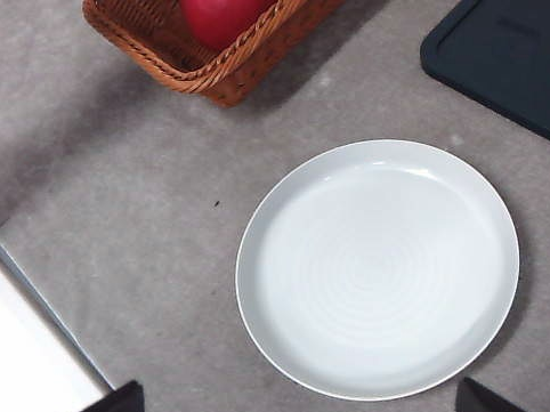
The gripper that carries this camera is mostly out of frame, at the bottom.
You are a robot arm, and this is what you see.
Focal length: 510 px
Relative to my fingertips, how far to the side is the plate @ (378, 265)?
a. left: 53 mm
b. right: 53 mm
b. right: 53 mm
teleop check: sideways distance from claw to the tomato @ (216, 22)?
a. left: 70 mm
b. right: 70 mm
a. left: 70 mm
Depth estimate for the tomato @ (216, 22), please.
a. 429 mm
b. 1879 mm
c. 3932 mm
d. 898 mm
a. 429 mm
Determine if the end effector, advanced 94 mm along its pointing direction, would still be short of the plate @ (378, 265).
a. Yes
b. No
a. Yes
